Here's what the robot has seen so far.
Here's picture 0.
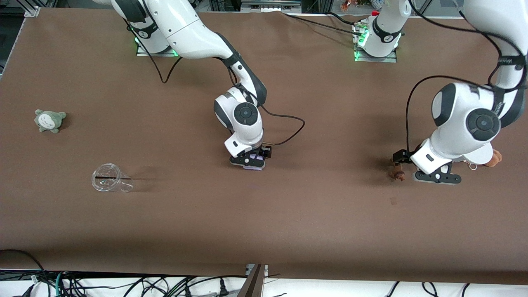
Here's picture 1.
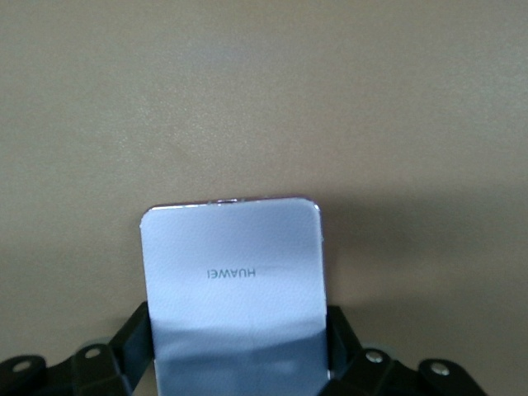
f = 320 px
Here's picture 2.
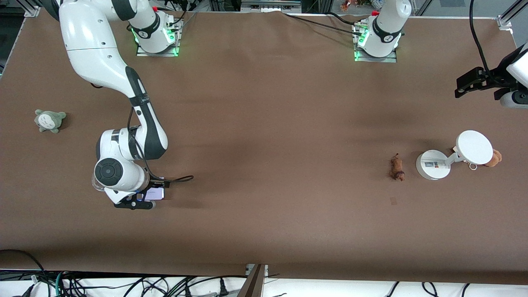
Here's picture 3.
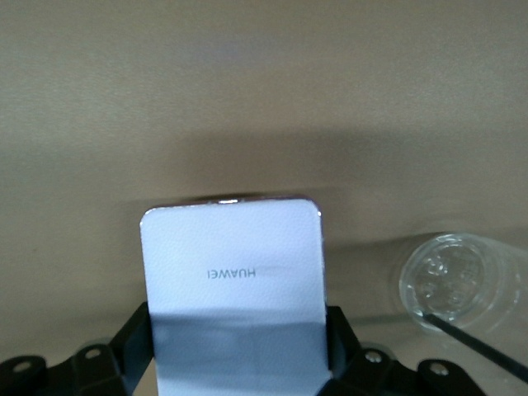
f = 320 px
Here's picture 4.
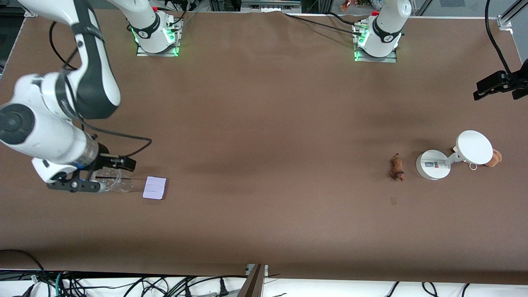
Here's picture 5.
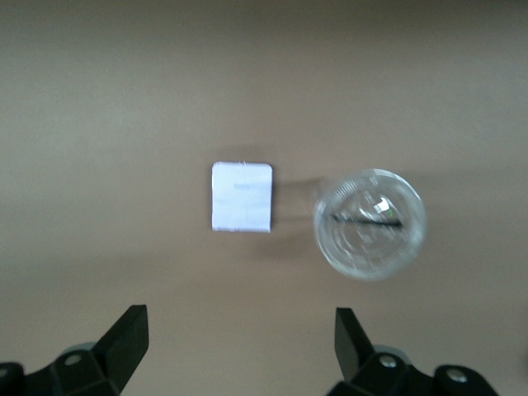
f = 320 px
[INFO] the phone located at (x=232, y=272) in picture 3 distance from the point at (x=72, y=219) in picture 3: 9.2 centimeters
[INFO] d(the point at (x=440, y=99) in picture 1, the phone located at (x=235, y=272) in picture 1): 11.7 centimeters
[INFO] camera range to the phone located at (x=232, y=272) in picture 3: 13.3 centimeters
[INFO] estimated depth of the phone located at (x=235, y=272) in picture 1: 13.1 centimeters
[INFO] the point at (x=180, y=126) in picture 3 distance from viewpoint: 15.7 centimeters
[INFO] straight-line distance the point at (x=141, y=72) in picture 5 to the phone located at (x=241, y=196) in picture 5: 19.7 centimeters
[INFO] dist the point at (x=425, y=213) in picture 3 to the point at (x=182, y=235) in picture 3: 13.2 centimeters
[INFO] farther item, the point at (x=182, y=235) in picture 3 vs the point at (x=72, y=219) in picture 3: The point at (x=72, y=219) in picture 3
